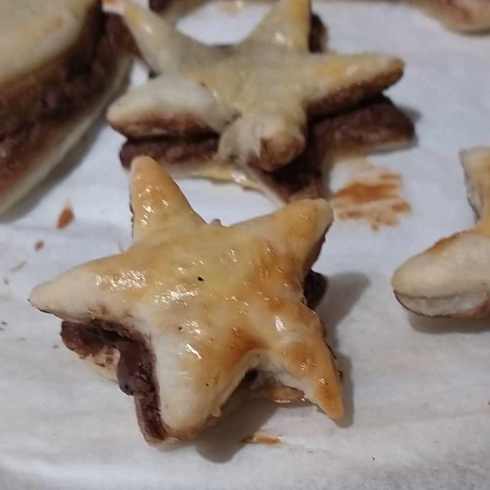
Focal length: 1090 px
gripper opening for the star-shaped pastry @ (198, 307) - 6.5 cm
